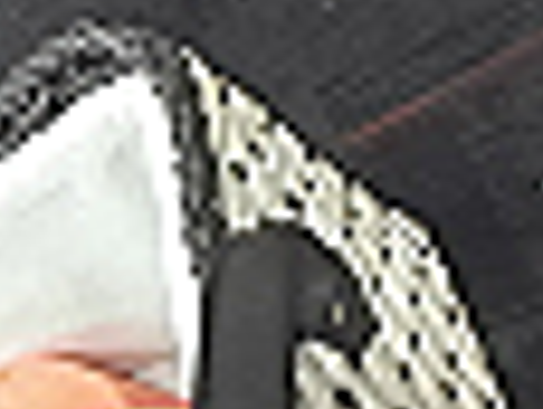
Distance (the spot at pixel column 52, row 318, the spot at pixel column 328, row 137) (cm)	61.1
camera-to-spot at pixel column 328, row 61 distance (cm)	93.7
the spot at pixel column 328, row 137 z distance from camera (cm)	92.4
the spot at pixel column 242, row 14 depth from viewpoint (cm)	100.4
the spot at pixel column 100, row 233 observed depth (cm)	31.0
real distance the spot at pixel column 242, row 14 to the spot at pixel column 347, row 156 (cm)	22.8
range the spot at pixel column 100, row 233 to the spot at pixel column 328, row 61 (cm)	66.0
